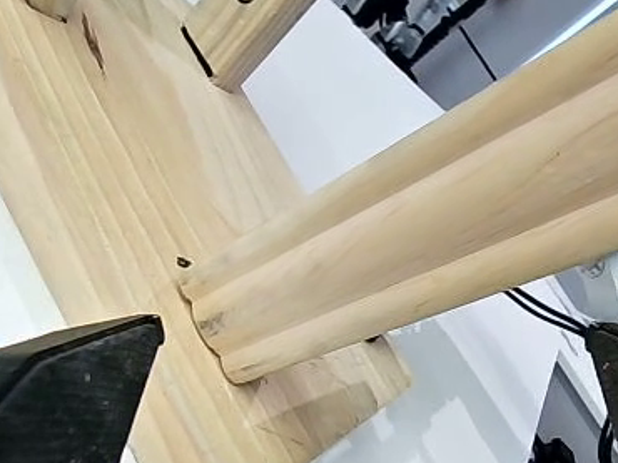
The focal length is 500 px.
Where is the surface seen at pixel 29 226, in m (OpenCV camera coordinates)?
(-0.080, 0.000, 0.163)

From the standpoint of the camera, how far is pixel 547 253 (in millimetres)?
99

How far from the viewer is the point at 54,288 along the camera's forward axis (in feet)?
0.52

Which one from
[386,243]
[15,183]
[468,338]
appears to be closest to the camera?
[386,243]

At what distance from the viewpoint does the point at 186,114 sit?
0.26 meters

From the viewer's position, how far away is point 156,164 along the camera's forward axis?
0.21 m

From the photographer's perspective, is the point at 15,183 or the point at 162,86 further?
the point at 162,86

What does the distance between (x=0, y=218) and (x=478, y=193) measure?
136 mm

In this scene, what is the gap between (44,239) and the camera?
0.16 m

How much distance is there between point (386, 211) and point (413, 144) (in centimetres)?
1.7

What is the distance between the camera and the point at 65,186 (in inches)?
6.65

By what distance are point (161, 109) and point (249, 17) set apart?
87 millimetres

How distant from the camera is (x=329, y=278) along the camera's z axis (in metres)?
0.14

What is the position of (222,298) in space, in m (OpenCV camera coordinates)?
(-0.026, 0.021, 0.159)

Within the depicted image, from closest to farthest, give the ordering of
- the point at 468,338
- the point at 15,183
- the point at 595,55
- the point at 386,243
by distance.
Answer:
the point at 595,55
the point at 386,243
the point at 15,183
the point at 468,338

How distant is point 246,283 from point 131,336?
0.205 feet

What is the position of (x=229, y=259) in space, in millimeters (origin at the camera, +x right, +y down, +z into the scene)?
(-23, 9, 159)

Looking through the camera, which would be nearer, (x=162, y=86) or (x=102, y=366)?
(x=102, y=366)

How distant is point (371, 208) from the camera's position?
4.90 inches

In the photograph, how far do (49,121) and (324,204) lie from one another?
0.327 ft

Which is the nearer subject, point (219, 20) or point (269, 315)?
point (269, 315)

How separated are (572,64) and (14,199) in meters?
0.15

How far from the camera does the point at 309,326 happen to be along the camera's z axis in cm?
14.3
